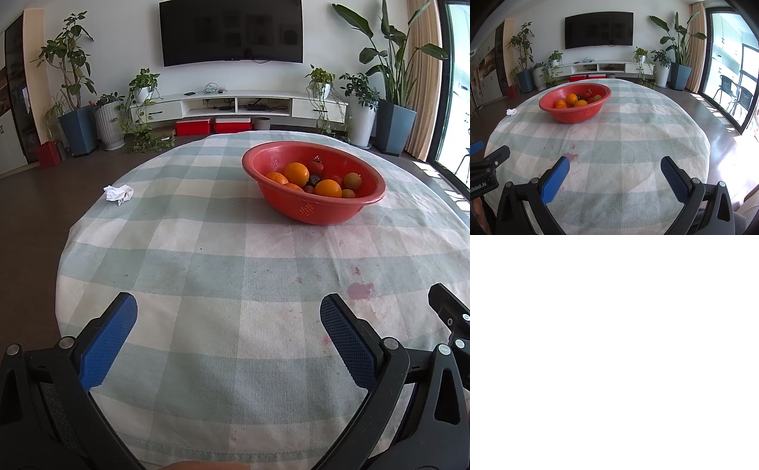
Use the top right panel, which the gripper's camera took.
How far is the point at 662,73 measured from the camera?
69.09 inches

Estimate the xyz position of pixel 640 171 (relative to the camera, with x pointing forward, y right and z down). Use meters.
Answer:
(0.165, 0.042, 0.074)

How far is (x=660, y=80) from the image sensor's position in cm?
185.1

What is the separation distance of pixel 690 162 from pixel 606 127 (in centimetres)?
19.5

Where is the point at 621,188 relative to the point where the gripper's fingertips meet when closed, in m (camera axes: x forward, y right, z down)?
(0.013, 0.009, 0.054)

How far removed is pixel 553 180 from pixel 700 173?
8.87 inches

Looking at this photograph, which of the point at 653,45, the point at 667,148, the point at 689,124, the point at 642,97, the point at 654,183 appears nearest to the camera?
the point at 654,183

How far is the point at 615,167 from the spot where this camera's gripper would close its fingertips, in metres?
0.053

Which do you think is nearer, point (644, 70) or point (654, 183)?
point (654, 183)

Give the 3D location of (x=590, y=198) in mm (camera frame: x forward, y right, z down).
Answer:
(127, -34, 102)

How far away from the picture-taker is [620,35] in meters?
1.598

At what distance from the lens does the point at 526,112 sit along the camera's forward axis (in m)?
0.299

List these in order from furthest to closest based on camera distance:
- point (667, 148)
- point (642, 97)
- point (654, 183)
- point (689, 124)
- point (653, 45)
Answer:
point (653, 45) > point (642, 97) > point (689, 124) > point (667, 148) > point (654, 183)

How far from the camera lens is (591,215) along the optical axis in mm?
106

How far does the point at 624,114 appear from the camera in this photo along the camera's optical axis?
0.970 feet

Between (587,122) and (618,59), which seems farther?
(618,59)

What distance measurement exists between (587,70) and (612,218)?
225.4 centimetres

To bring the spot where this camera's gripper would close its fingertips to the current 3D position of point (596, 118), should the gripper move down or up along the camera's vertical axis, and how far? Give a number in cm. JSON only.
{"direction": "up", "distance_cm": 5.5}

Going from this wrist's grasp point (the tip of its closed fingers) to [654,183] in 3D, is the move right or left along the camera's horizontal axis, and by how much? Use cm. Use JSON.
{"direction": "right", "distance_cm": 5.9}

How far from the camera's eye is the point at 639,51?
163.6cm

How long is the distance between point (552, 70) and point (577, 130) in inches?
83.58

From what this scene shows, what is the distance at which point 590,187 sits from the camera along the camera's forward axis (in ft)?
0.464

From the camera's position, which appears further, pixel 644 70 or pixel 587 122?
pixel 644 70

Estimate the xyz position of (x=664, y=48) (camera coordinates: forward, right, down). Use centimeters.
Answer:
(172.3, 103.9, -160.2)

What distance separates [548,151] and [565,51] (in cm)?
240.8

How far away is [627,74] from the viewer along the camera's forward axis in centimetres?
215.2

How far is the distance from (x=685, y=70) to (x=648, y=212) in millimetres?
2311
